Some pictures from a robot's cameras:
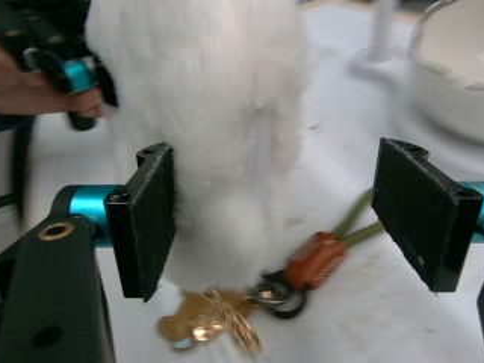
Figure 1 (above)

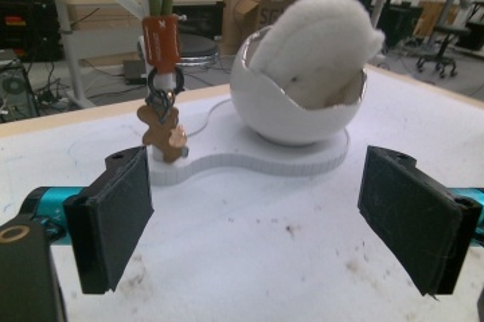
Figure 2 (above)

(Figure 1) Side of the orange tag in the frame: right.
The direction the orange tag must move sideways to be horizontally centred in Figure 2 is right.
